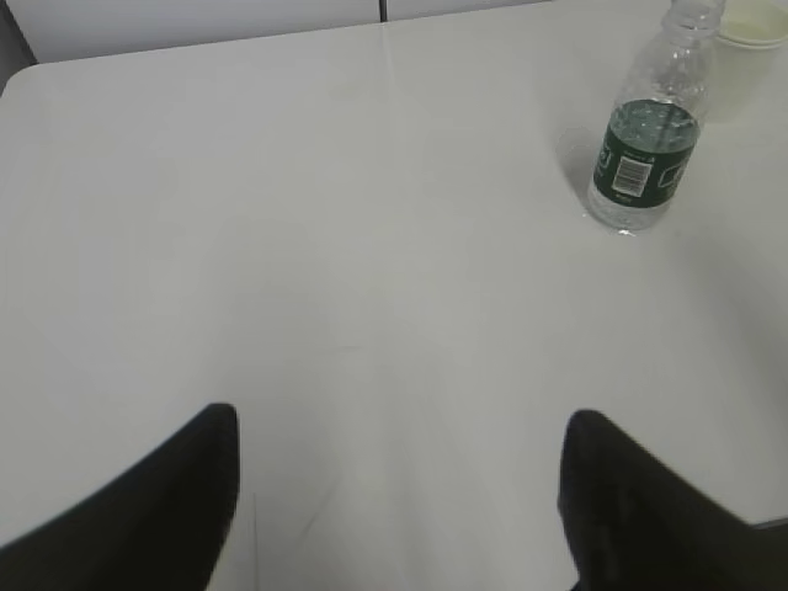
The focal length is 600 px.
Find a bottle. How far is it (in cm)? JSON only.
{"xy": [649, 129], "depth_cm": 41.1}
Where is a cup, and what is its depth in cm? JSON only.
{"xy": [751, 51], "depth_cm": 51.7}
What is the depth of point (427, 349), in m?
0.410
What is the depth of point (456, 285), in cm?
44.6
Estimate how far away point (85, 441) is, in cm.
37.5
